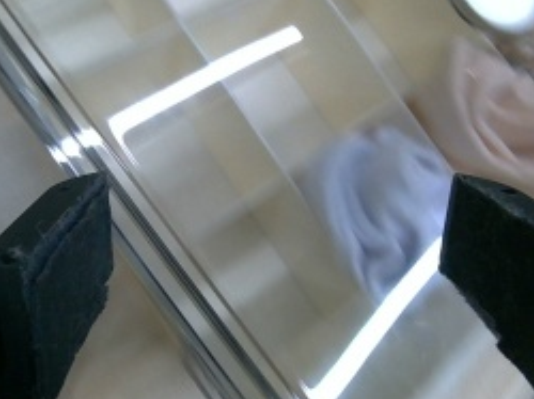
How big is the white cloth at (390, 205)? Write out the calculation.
Actual span ≈ 4.0 cm
Edge pixels: (346, 139), (422, 252)
Apparent span = √((422 - 346)² + (252 - 139)²) = 136 px
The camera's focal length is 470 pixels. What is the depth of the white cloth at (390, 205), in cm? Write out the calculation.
Depth = focal length · actual span / apparent span = 470 · 4.0 / 136 = 13.8 cm
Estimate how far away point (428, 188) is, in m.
0.140
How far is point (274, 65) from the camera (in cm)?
21.7
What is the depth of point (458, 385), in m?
0.204
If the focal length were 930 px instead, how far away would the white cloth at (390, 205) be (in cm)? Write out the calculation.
Depth = focal length · actual span / apparent span = 930 · 4.0 / 136 = 27.4 cm
